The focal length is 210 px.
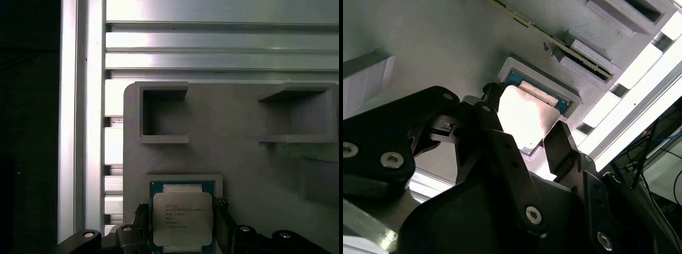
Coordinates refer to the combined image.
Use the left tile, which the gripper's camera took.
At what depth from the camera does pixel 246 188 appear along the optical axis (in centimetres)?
16.7

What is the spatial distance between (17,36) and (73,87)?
45.33 inches

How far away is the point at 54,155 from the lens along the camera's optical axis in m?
1.000

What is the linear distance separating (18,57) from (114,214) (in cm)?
117.0

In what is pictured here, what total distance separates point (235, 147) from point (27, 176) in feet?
3.676

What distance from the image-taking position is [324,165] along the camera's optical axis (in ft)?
0.476

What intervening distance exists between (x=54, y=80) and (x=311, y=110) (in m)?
1.113

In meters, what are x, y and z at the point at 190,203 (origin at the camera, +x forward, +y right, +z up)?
(0.148, 0.015, -0.052)

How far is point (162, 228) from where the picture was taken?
0.148 metres

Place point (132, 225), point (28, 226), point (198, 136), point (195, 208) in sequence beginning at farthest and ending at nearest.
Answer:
point (28, 226) > point (198, 136) > point (195, 208) > point (132, 225)

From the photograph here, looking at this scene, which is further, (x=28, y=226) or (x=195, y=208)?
(x=28, y=226)

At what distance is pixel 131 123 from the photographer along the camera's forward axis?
0.168 metres

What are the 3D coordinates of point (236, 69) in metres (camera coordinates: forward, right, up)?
(0.178, 0.057, 0.051)

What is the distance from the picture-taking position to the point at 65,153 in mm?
171

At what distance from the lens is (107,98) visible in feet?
0.573

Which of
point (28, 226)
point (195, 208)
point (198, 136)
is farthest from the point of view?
point (28, 226)

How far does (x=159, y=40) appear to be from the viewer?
7.00 inches

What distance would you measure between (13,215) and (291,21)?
1271mm

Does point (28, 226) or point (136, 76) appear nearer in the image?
point (136, 76)

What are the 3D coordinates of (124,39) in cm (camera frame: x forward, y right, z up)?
(17.7, -3.7, 7.6)

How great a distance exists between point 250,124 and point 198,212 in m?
0.080

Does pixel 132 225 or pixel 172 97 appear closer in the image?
pixel 132 225

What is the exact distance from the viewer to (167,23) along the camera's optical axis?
178 mm
